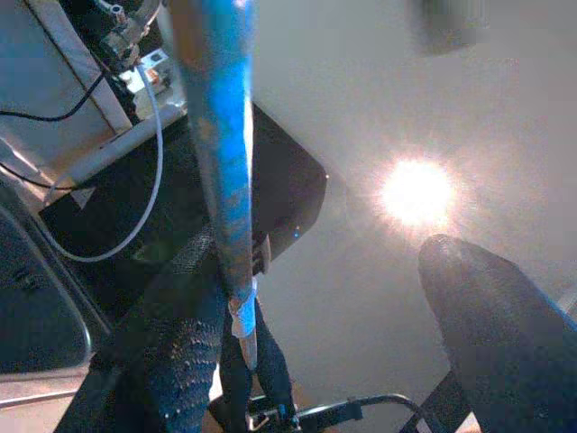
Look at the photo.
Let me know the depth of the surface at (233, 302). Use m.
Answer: 0.097 m from the camera.
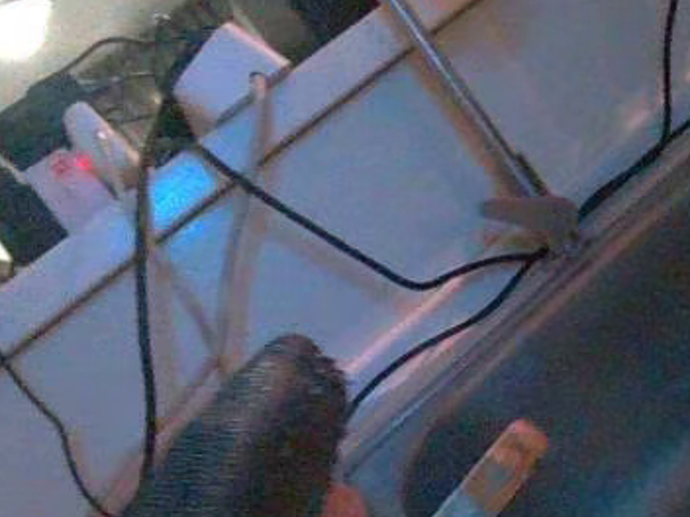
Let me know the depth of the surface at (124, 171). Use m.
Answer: 0.578 m from the camera.
